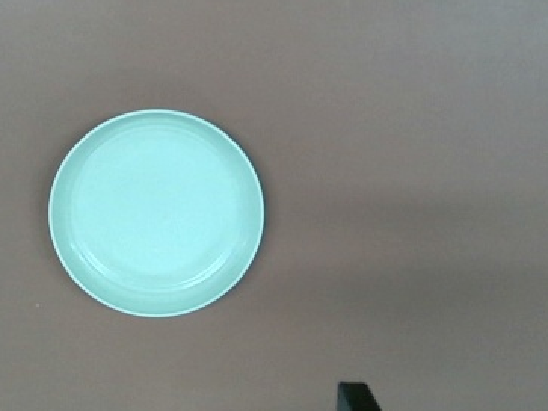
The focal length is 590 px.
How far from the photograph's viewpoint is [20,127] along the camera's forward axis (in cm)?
51.9

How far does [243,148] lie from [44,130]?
0.188 metres

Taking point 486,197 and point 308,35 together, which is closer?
point 308,35

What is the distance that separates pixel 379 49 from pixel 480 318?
30.0 cm

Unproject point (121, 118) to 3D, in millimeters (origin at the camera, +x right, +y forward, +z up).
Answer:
(-135, 504, 77)

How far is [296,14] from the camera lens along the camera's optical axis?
0.535m

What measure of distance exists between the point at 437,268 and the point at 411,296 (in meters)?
0.039

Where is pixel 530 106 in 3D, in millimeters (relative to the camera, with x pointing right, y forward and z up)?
(247, 592, 97)

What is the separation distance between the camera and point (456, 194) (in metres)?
0.602

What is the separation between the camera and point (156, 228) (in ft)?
1.831

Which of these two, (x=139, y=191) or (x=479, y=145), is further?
(x=479, y=145)

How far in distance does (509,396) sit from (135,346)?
0.407 metres

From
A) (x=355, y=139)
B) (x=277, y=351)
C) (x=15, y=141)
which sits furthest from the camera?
(x=277, y=351)

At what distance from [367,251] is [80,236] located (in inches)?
11.16

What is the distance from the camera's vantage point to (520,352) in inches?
25.88

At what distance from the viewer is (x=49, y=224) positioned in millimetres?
546

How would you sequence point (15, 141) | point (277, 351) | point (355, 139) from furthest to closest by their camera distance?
point (277, 351) > point (355, 139) > point (15, 141)

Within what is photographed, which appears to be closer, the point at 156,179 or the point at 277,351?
the point at 156,179

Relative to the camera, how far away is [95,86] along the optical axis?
0.522 meters

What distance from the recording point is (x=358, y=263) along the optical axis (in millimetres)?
604

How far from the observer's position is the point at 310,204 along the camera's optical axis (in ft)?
1.907

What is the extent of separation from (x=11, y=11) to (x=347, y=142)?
33.5cm

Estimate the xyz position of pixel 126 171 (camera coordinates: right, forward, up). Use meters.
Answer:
(-0.140, 0.540, 0.032)
